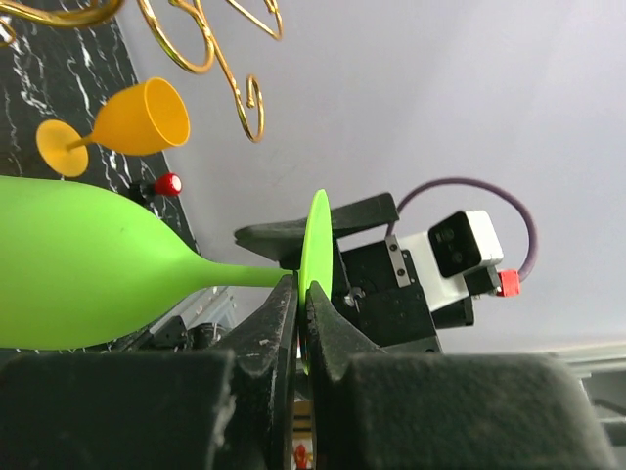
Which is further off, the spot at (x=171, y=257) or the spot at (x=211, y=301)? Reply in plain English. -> Between the spot at (x=171, y=257) and the spot at (x=211, y=301), the more distant from the lens is the spot at (x=211, y=301).
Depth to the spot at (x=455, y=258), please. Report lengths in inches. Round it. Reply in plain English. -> The spot at (x=455, y=258) appears at a camera distance of 11 inches.
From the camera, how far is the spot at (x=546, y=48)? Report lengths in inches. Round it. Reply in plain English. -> The image puts the spot at (x=546, y=48) at a depth of 22 inches.
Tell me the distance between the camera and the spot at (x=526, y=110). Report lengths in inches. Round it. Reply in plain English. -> The camera sees the spot at (x=526, y=110) at a depth of 23 inches.
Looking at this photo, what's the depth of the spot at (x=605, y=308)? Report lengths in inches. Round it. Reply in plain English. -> In this image, the depth of the spot at (x=605, y=308) is roughly 27 inches.
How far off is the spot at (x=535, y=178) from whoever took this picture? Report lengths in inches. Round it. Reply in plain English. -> Seen from the camera, the spot at (x=535, y=178) lies at a depth of 25 inches.
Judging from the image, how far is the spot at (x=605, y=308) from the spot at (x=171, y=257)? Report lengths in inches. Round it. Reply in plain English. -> distance from the spot at (x=605, y=308) to the spot at (x=171, y=257) is roughly 31 inches
